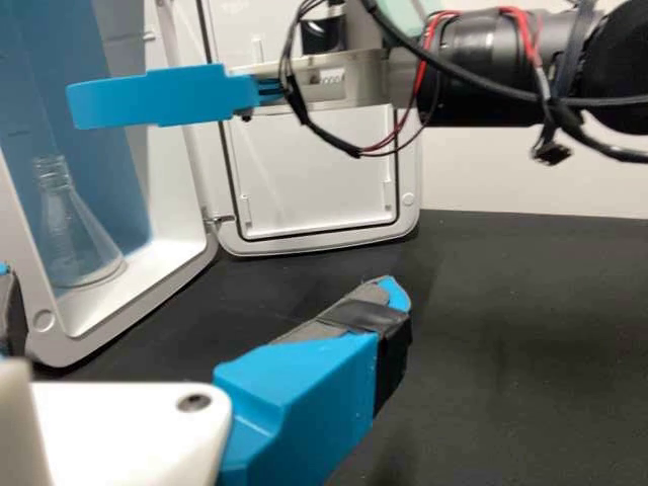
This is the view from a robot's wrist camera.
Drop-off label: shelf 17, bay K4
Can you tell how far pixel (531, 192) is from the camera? Approximately 27.3 inches.
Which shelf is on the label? The label says shelf 17.
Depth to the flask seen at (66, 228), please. Approximately 20.5 inches.
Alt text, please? Blue-tipped robot grippers near an open white container with a clear glass flask inside.
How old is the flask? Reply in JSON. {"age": null, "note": "can't tell from the photo"}
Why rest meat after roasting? Resting lets the juices settle so the meat stays moist when it's sliced.
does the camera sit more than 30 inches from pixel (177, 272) No.
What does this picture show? It shows robotic gripper parts with blue pieces above a black surface, beside an open white box holding a conical glass flask.
